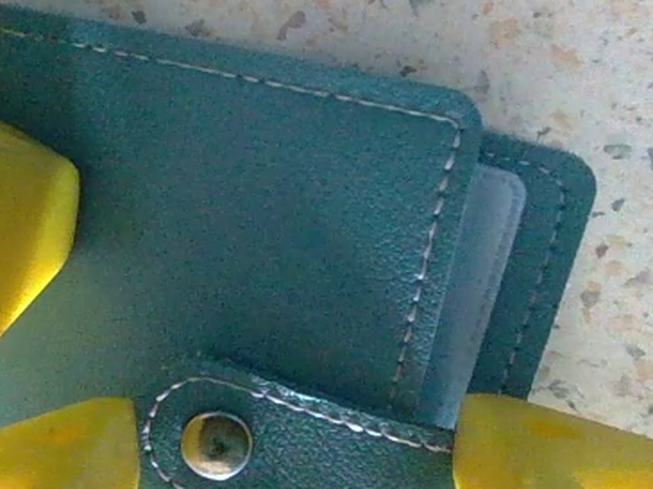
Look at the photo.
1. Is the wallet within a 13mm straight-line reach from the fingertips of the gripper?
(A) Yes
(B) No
B
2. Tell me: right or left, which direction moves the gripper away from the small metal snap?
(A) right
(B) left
A
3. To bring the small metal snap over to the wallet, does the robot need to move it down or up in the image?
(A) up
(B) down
A
